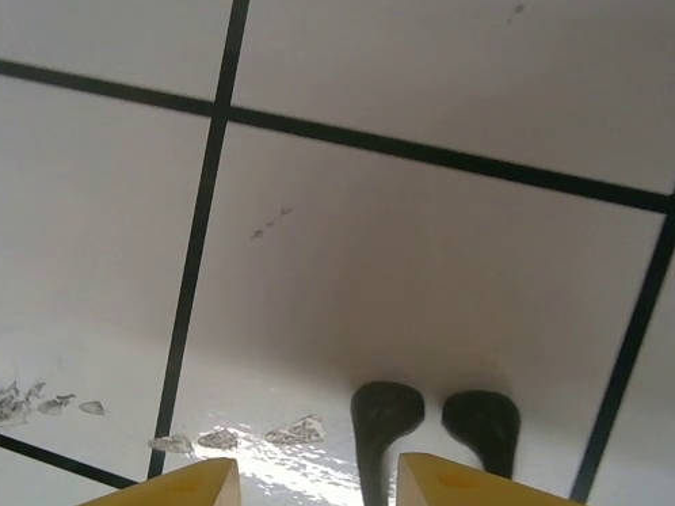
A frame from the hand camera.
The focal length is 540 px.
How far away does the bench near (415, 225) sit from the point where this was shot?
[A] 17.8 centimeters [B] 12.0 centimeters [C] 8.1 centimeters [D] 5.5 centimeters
[B]
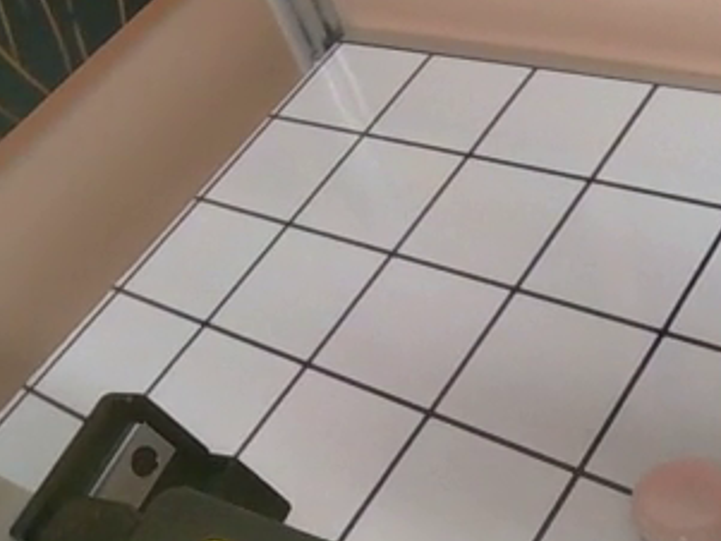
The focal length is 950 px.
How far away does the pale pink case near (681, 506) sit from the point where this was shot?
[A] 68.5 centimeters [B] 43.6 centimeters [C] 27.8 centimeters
[B]
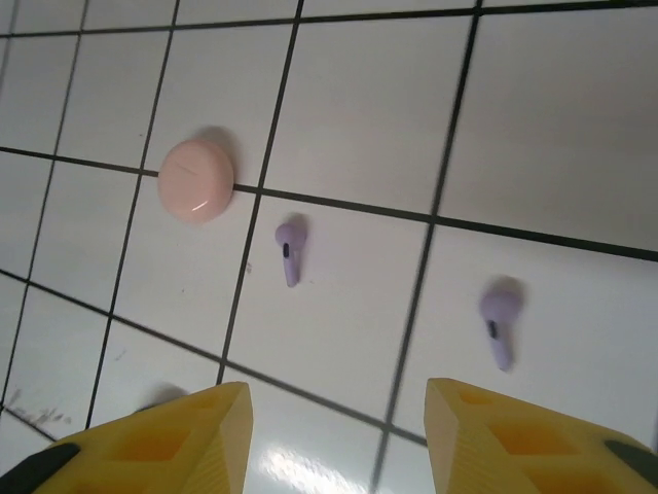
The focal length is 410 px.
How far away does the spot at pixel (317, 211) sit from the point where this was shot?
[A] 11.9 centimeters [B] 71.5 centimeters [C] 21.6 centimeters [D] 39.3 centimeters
[C]
